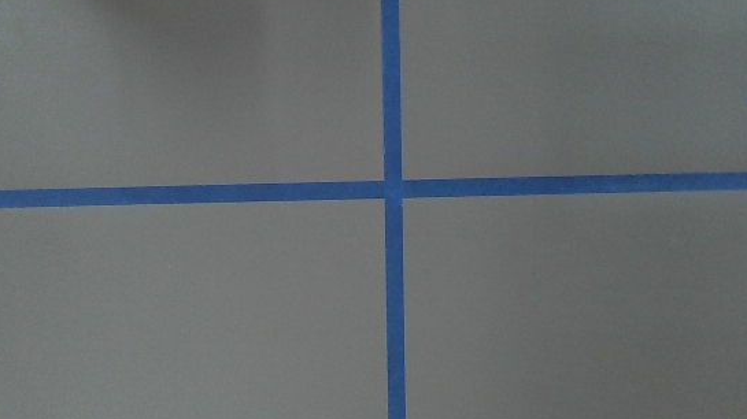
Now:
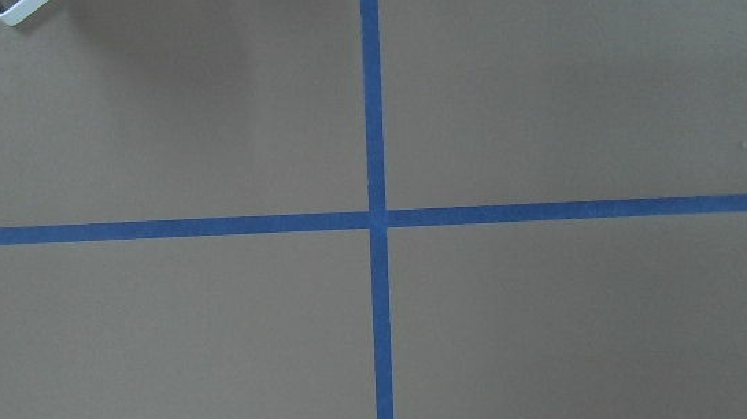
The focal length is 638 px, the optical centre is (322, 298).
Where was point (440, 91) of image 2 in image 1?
[461, 57]
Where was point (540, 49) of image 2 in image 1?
[566, 17]
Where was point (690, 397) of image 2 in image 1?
[707, 379]
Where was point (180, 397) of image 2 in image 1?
[186, 369]
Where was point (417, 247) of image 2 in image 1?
[433, 219]
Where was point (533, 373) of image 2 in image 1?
[549, 350]
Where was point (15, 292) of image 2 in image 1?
[18, 257]
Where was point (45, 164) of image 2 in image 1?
[51, 126]
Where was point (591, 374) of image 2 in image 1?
[607, 353]
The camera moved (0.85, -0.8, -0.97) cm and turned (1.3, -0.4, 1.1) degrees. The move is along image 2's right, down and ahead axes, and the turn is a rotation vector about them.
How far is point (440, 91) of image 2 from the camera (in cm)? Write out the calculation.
Same point in image 1: (461, 57)
Lens distortion: small
Corrected for the turn = (461, 57) rotated by (-1.3, 0.4, -1.1) degrees = (460, 70)
Shift in y = 70 - 91 = -21 px
Pixels from centre = 70 - 298 = -228 px
Depth = (focal length * move down - pixels from centre * move ahead) / shift = (638 * (-0.8) - (-228) * (-0.97)) / (-21) = (-510.4 - 221.16) / (-21) = -731.56 / (-21) = 34.8 cm
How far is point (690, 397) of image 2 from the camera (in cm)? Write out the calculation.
Same point in image 1: (707, 379)
Lens distortion: small
Corrected for the turn = (707, 379) rotated by (-1.3, 0.4, -1.1) degrees = (716, 387)
Shift in x = 716 - 690 = 26 px
Pixels from centre = 716 - 322 = 394 px
Depth = (focal length * move right - pixels from centre * move ahead) / shift = (638 * 0.85 - 394 * (-0.97)) / 26 = (542.3 - (-382.18)) / 26 = 924.48 / 26 = 35.6 cm
